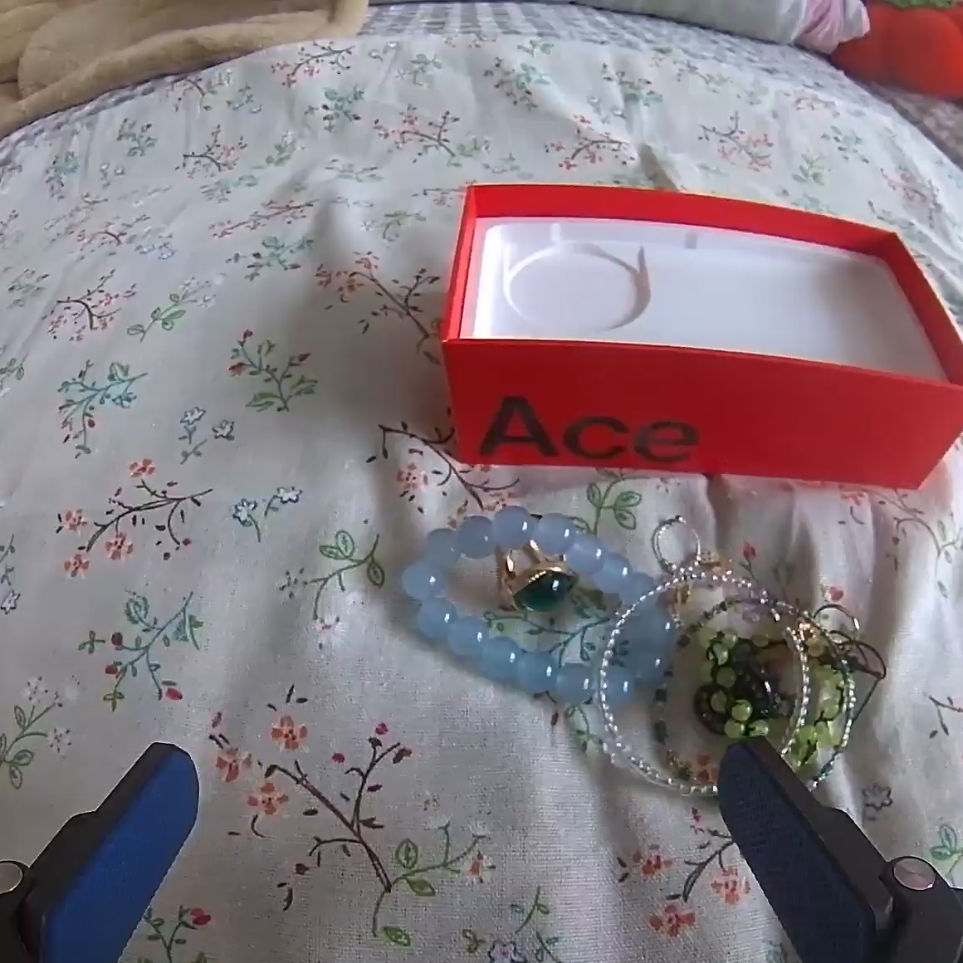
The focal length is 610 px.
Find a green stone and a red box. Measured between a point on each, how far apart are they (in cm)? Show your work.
Green stone: at (544, 593), depth ~ 17.4 cm
Red box: at (530, 398), depth ~ 17.6 cm
Offset across the image ~ 5.7 cm
Depth offset = 17.6 - 17.4 = 0.2 cm
Total distance = sqrt(offset across the image**2 + depth offset**2) = sqrt(5.7**2 + 0.2**2) = 5.7 cm
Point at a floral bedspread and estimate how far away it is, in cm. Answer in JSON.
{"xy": [152, 454], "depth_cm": 21.0}
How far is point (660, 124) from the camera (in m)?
0.331
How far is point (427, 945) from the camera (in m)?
0.130
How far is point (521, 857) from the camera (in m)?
0.141
